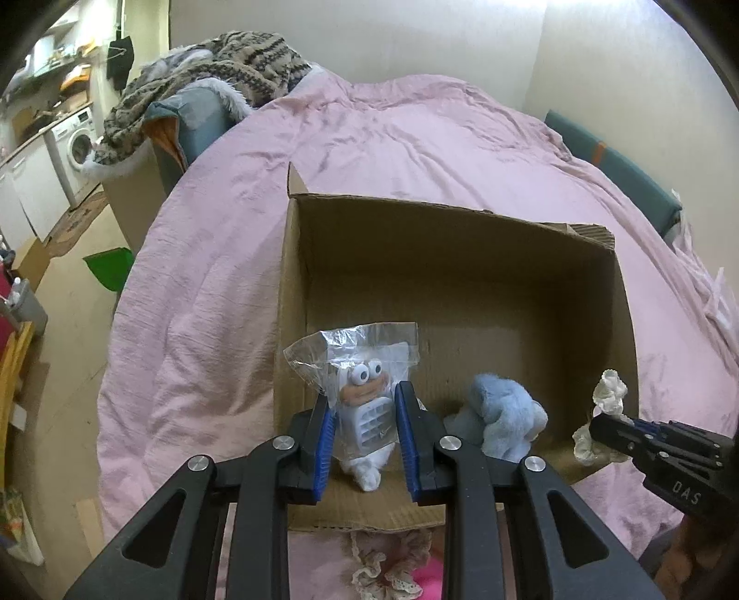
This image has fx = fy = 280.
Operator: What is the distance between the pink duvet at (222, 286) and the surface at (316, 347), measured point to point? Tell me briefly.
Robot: Close to 8.7 in.
